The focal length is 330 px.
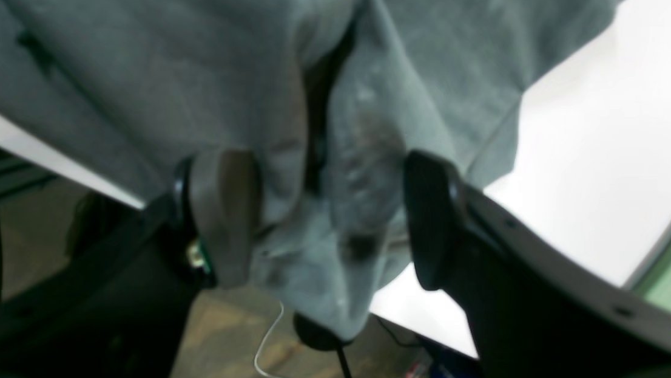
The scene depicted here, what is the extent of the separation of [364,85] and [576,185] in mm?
142

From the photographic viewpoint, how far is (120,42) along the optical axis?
10.0cm

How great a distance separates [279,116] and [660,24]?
193mm

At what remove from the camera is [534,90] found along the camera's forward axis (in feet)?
0.52

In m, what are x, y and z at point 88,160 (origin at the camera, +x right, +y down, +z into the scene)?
(-0.082, -0.010, 0.109)

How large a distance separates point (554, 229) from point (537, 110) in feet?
0.22

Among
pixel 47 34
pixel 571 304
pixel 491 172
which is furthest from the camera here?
pixel 491 172

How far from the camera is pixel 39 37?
0.316ft

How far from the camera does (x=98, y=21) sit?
98mm

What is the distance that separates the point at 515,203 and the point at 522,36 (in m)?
0.08

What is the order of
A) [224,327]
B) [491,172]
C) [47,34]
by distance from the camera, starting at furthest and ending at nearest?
[224,327], [491,172], [47,34]

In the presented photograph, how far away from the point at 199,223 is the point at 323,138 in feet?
0.17

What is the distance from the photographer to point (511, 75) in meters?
0.12

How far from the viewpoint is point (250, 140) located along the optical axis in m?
0.11

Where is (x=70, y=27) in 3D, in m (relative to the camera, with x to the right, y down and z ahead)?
(-0.077, -0.047, 0.096)

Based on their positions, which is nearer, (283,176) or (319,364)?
(283,176)

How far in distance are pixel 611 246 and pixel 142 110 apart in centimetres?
24.4

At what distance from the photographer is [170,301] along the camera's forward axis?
0.08 metres

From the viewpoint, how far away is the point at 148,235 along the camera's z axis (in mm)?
72

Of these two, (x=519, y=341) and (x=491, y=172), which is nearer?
(x=519, y=341)

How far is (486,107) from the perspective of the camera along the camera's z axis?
126 mm

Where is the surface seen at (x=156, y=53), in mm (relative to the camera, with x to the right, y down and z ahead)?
(-56, -42, 104)

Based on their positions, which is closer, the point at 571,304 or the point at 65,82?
the point at 571,304
